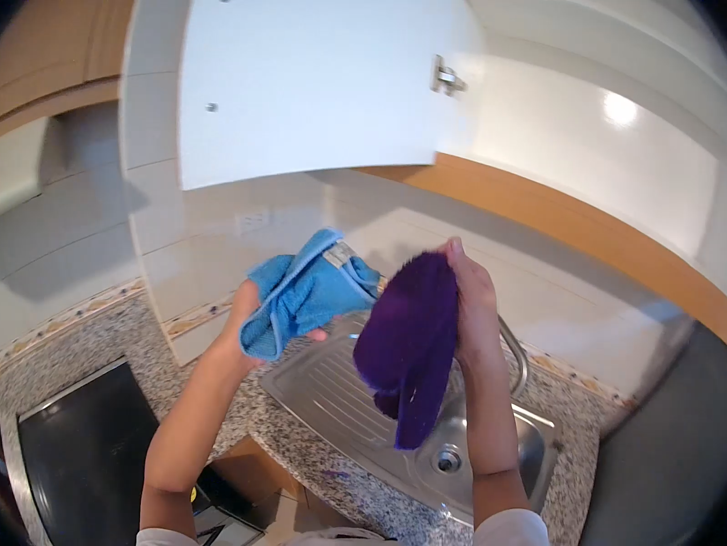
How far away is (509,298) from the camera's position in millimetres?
691

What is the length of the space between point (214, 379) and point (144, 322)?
85.1cm

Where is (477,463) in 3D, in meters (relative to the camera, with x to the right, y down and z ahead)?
(0.147, 0.243, 0.272)

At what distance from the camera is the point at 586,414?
0.595 m

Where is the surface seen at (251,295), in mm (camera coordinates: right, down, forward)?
(-99, 20, 232)

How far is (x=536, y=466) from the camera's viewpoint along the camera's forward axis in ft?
1.701

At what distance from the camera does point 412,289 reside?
0.717 feet

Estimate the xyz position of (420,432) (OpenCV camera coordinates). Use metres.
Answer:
(0.054, 0.149, 0.226)

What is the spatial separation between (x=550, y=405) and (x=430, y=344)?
0.823m

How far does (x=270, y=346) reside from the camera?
225 millimetres

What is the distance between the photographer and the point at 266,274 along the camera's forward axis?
216 millimetres

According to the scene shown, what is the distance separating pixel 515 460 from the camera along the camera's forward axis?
10.43 inches

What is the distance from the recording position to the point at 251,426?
1.900 ft

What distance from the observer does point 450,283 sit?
224mm
